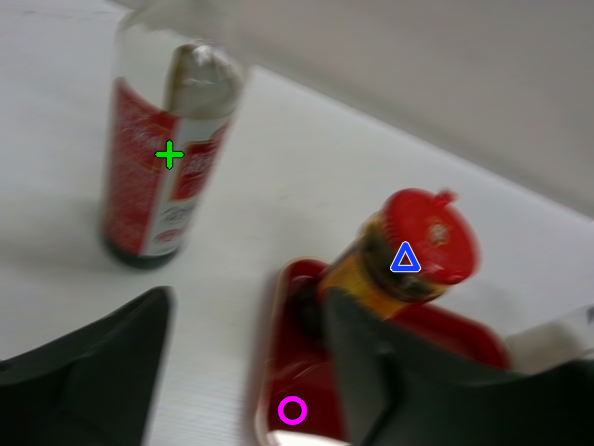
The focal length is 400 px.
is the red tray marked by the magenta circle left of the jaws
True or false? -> False.
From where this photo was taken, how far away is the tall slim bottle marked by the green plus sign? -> Approx. 20.3 cm.
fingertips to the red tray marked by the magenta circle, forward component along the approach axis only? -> Approx. 1.3 cm.
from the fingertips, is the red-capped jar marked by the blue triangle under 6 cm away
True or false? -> False.
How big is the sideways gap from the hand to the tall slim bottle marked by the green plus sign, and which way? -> Left by 4.1 cm.
